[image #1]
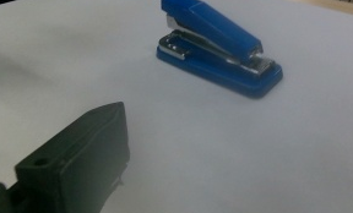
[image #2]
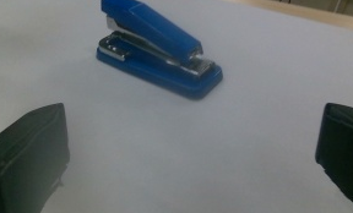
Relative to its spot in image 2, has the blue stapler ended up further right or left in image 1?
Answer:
Right
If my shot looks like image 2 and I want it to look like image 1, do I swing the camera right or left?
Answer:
Left
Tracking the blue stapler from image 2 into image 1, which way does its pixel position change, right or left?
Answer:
Right
